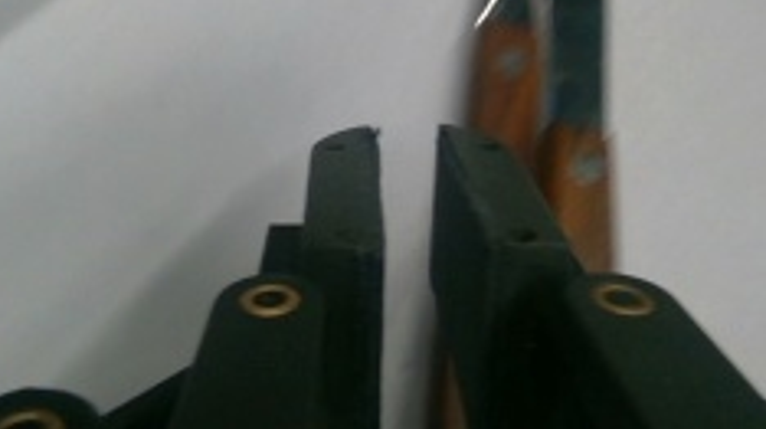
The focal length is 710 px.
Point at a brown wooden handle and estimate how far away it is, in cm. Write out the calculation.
Location: (505, 86)
Opposite edges: (472, 89), (540, 95)
Apparent size = sqrt((540 - 472)^2 + (95 - 89)^2) = 68 px
True size ≈ 1.4 cm
Distance = focal length * true size / apparent size = 710 * 1.4 / 68 = 14.6 cm
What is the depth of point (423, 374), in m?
0.12
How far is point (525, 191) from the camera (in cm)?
8.6
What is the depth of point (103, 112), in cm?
14.2
